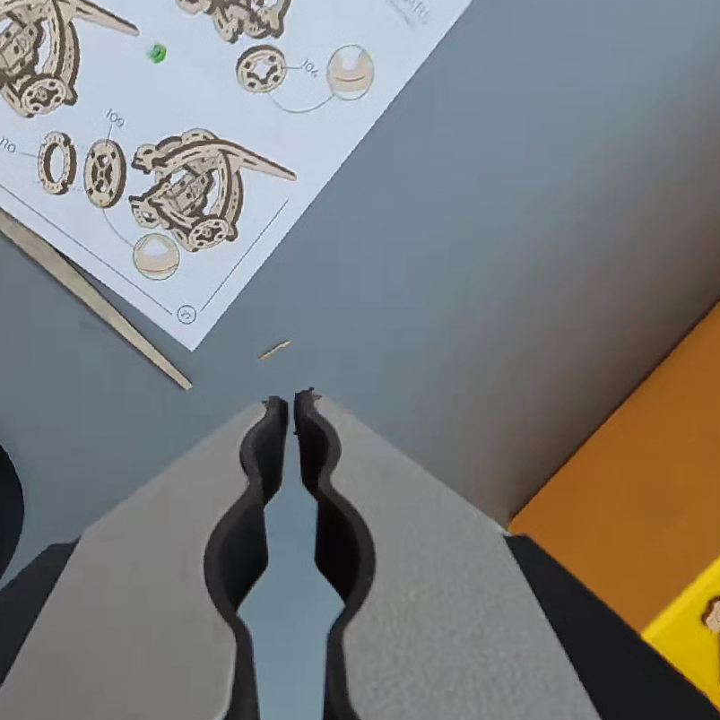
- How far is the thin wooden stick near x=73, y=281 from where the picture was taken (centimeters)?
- Looks like 23.6 centimeters.
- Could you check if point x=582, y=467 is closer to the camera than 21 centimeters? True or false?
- false
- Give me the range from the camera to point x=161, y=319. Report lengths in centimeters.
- About 24.5 centimeters from the camera.
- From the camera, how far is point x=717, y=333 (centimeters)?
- It's roughly 26.7 centimeters from the lens.
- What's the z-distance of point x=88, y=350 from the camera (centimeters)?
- Point x=88, y=350 sits about 24.2 centimeters away.
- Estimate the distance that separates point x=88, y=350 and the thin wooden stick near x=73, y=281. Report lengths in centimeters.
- My estimate is 2.3 centimeters.
